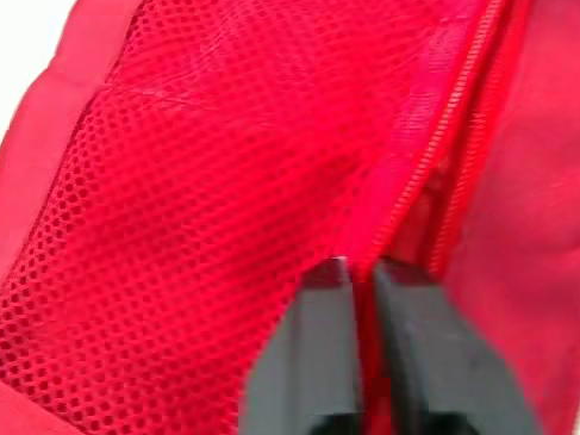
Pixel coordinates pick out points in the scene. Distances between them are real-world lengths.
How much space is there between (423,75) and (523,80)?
0.083ft

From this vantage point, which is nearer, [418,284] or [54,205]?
[418,284]

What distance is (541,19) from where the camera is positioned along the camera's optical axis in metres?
0.117

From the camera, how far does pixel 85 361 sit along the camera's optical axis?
0.120 meters

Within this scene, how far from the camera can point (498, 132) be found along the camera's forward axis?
4.29 inches

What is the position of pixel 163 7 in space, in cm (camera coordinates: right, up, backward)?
(-4.1, 6.9, -15.6)

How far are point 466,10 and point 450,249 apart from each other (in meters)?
0.060

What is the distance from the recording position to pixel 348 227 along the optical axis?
0.350 ft

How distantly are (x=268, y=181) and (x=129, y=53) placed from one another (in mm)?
74

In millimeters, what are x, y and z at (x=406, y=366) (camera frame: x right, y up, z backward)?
(17, -21, -66)

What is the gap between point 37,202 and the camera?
145mm

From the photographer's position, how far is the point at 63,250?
0.134 m

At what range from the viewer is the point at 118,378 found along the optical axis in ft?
0.373

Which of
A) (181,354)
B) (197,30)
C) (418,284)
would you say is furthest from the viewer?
(197,30)

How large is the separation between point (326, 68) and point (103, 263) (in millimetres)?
80

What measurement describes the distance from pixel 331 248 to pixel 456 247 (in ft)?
0.093

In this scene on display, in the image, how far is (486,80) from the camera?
0.360ft

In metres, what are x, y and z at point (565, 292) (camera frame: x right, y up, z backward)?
(0.061, -0.017, -0.099)

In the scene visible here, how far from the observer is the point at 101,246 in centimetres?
13.0

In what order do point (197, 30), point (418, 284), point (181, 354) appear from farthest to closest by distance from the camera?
1. point (197, 30)
2. point (181, 354)
3. point (418, 284)

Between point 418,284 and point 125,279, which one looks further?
point 125,279

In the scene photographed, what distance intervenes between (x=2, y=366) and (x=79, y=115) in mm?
76

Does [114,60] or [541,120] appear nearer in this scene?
[541,120]
